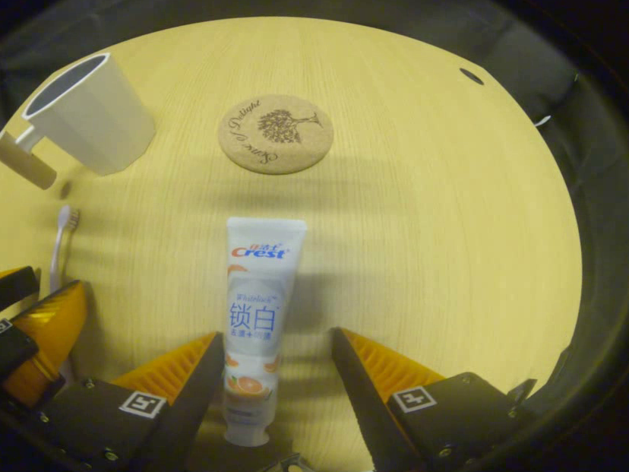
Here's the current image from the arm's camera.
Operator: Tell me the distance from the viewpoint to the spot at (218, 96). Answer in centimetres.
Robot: 19
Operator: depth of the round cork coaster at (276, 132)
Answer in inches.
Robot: 7
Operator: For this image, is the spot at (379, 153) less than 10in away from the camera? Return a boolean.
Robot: true
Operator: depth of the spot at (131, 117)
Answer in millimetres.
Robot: 122
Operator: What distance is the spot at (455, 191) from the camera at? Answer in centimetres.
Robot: 19
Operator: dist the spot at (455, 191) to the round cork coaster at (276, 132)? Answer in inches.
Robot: 7
